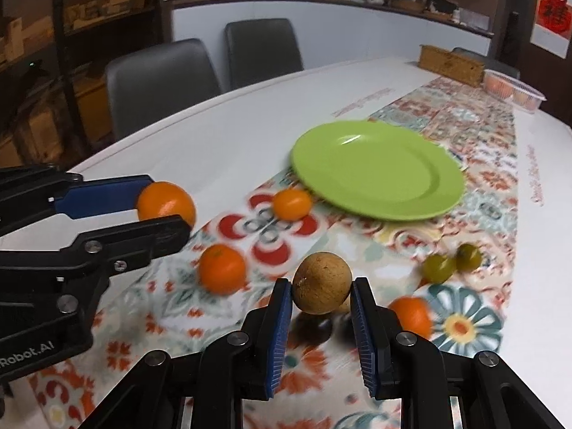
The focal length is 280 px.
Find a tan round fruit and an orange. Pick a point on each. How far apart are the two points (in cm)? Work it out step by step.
Tan round fruit: pixel (323, 277), depth ≈ 11.5 cm
Orange: pixel (222, 267), depth ≈ 19.5 cm
Offset in the image plane ≈ 7.5 cm
Depth offset = 19.5 − 11.5 = 8.0 cm
Distance = √(offset in the image plane² + depth offset²) = √(7.5² + 8.0²) = 11.0 cm
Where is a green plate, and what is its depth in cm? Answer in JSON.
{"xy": [374, 169], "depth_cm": 34.7}
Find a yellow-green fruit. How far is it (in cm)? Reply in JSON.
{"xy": [439, 267], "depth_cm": 21.7}
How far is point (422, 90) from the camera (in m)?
0.691
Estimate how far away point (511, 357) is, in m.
0.171
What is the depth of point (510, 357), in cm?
17.1
